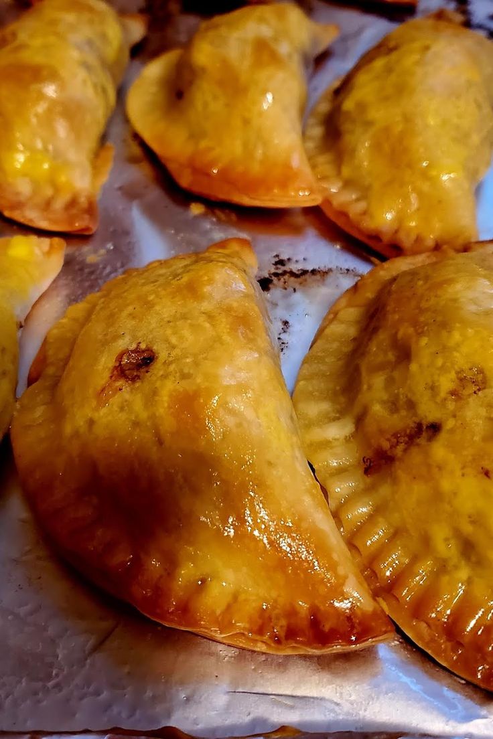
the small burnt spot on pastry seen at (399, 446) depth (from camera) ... 27.7 centimetres
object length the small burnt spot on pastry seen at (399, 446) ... 2.5 centimetres
